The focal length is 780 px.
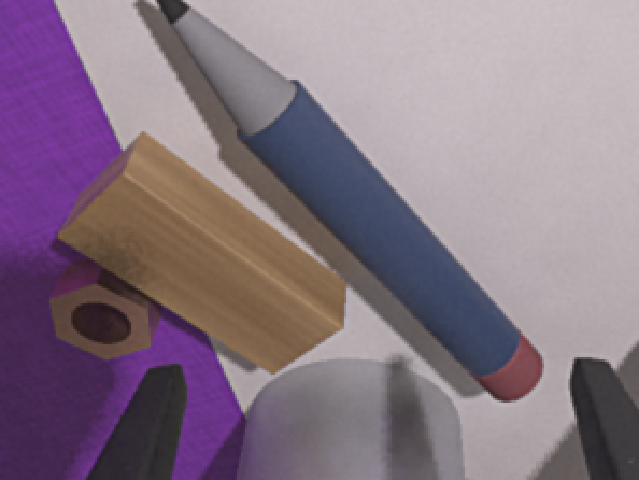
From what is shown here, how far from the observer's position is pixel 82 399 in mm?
260

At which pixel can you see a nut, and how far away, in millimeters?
[102, 319], 226 millimeters

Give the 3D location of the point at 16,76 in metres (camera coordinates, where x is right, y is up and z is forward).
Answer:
(-0.070, 0.038, 0.182)

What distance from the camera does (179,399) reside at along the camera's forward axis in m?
0.143

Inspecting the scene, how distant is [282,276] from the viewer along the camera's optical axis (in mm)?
196

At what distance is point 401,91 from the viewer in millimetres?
175

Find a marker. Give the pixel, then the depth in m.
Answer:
[358, 205], 0.175 m

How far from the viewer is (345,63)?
0.171 m

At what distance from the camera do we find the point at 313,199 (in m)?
0.174

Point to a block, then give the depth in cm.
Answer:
(205, 257), 18.9 cm

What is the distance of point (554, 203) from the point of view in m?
0.192

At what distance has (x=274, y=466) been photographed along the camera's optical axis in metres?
0.217

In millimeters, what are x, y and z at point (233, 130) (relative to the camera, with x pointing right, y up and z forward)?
(-20, 26, 186)
